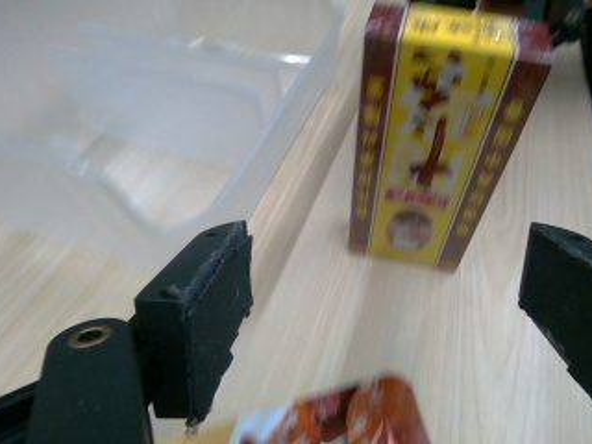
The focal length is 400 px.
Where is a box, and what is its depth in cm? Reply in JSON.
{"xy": [456, 61], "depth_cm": 12.8}
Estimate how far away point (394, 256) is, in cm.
21.2
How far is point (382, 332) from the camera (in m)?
0.191
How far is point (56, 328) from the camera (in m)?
0.183
